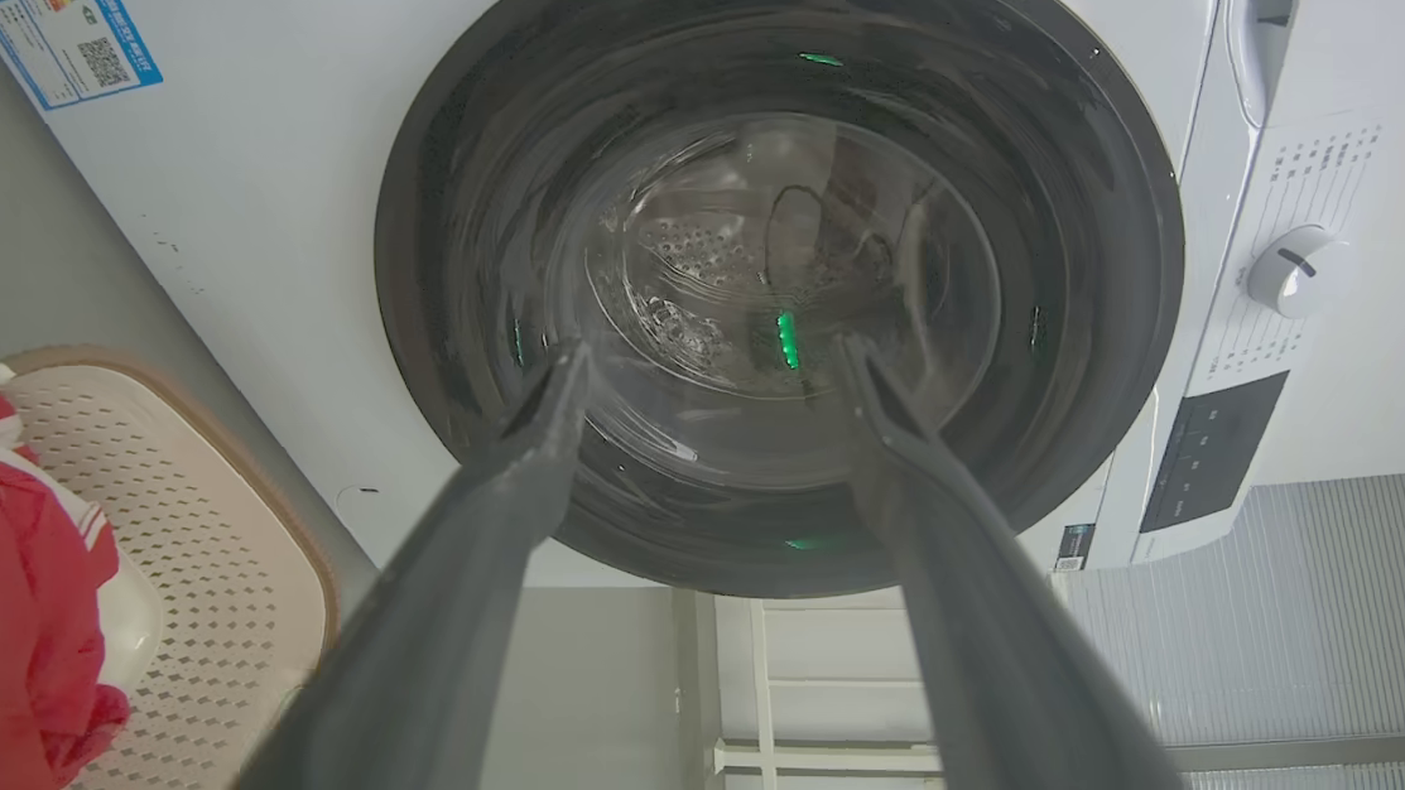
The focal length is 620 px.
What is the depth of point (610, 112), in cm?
34.4
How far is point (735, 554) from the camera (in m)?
0.514
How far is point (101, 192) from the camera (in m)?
0.432
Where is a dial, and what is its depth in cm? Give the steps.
Pixel: (1305, 270)
Opposite edges: (1280, 314), (1327, 232)
Size in pixels = sqrt((1327 - 1280)**2 + (314 - 232)**2) = 95 px
Physical size ~ 5.9 cm
Distance = focal length * physical size / size in pixels = 620 * 5.9 / 95 = 38.5 cm
